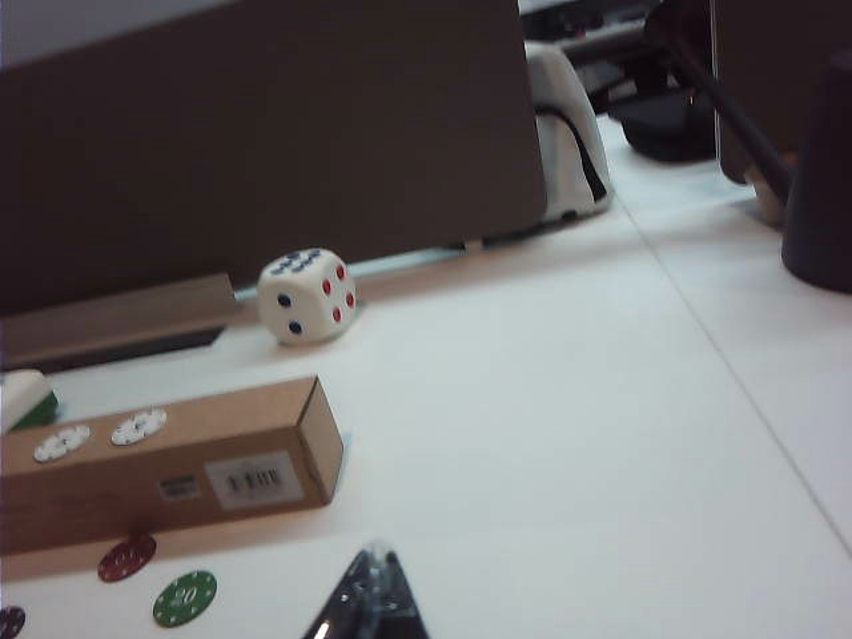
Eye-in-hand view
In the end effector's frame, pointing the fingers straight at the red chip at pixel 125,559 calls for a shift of 0.21 m to the left and 0.28 m down.
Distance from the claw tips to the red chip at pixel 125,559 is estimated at 0.40 m.
